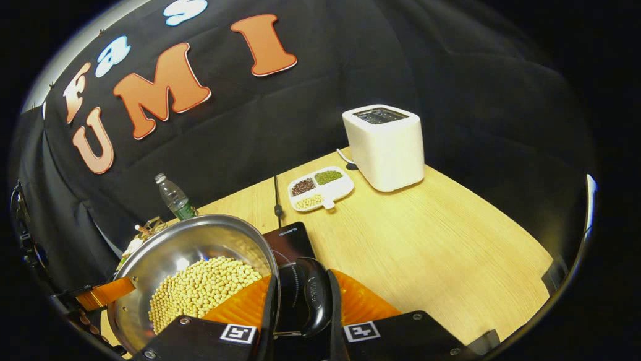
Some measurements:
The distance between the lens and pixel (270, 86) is fifty-seven centimetres.
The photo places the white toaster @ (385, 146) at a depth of thirty-one centimetres.
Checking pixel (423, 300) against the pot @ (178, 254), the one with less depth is pixel (423, 300).
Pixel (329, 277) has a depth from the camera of twelve centimetres.
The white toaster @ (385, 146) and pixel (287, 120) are forty-three centimetres apart.
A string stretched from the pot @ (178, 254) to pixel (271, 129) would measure fifty-three centimetres.
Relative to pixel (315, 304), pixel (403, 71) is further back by fifty-four centimetres.
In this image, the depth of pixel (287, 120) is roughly sixty-four centimetres.
